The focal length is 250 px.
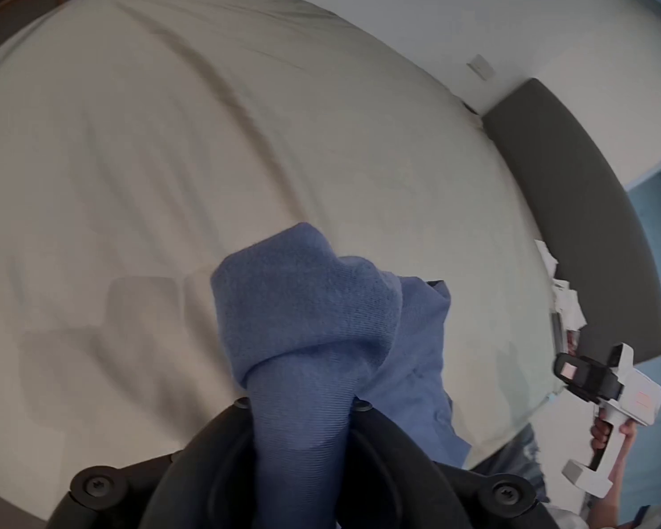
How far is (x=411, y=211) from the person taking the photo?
337 mm

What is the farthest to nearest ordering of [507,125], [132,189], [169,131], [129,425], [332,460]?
1. [507,125]
2. [169,131]
3. [132,189]
4. [129,425]
5. [332,460]

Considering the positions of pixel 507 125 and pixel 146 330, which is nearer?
pixel 146 330

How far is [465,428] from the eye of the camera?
0.25 meters

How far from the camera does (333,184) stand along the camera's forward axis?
0.896 ft

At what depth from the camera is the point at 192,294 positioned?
158 millimetres

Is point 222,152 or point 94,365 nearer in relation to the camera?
point 94,365

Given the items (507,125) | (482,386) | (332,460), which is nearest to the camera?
(332,460)

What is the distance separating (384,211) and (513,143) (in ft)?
4.42

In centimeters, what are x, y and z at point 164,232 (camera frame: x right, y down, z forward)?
(-12.2, -2.5, 16.1)

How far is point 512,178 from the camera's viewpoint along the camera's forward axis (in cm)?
97.8

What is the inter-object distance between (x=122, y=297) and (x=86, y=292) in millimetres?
30

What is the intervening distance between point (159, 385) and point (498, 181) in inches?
40.29

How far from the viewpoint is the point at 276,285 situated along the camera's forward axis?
9.1cm

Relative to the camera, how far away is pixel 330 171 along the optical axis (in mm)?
279

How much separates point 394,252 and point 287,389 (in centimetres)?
23.0

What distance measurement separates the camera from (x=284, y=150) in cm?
25.5

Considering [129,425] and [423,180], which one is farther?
[423,180]

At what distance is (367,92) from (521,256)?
576mm

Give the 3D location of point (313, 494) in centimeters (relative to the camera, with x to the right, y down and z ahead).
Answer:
(-0.4, 7.6, 6.1)

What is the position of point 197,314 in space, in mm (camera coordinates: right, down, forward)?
(-91, 34, 155)

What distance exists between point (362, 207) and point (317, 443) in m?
0.25

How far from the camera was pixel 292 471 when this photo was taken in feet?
0.21
